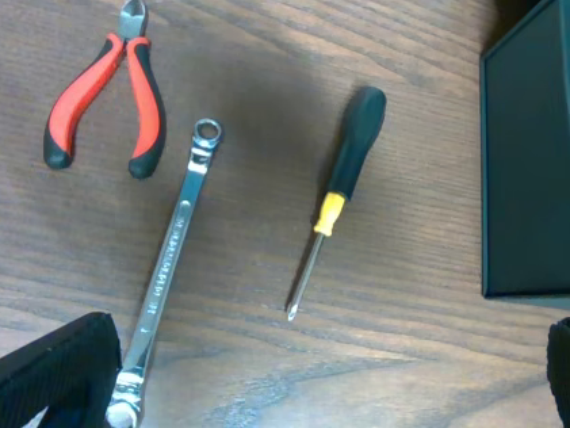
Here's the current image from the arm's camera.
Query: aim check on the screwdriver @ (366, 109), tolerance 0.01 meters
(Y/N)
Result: N
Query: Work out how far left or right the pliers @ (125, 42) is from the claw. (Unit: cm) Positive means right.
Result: -11.9
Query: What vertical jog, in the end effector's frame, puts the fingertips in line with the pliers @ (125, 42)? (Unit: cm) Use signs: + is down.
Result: -3.6
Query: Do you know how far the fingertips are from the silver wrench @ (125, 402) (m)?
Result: 0.162
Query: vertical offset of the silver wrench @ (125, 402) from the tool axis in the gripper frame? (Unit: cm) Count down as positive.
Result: 11.0
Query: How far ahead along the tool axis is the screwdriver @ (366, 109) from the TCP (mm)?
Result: 194
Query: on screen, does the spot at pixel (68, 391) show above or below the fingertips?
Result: below
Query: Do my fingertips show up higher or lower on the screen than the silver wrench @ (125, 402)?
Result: higher
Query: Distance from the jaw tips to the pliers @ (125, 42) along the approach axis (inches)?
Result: 7.4
